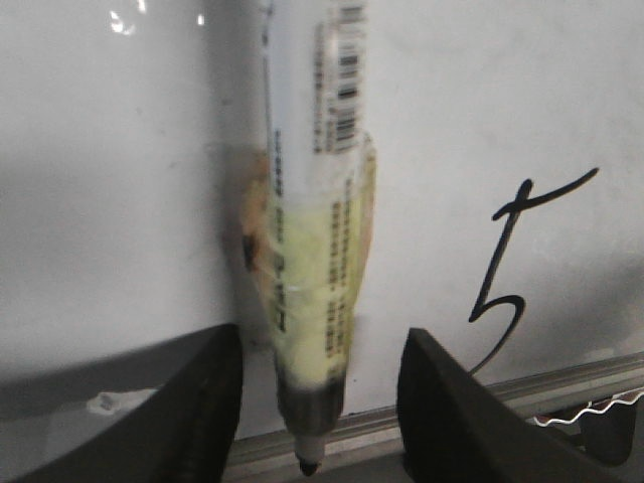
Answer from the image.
Estimate, in the real 3D scene, the distance from the surface at <98, 264> to the surface at <180, 266>.
Answer:
about 0.6 in
how far is it the surface at <375, 362> to the surface at <248, 39>
Answer:
about 4.1 in
Checking: how far is the surface at <248, 39> from my camera right now?
Answer:
about 3.4 in
Which sits in front relative to the camera, the surface at <375, 362> or the surface at <98, 264>?
Answer:
the surface at <98, 264>
depth of the surface at <596, 242>
Answer:
about 6.5 in
Depth estimate for the surface at <492, 72>, please.
Answer:
about 4.5 in
I'd like the distance from the camera to the surface at <180, 266>.
Answer:
about 4.0 in
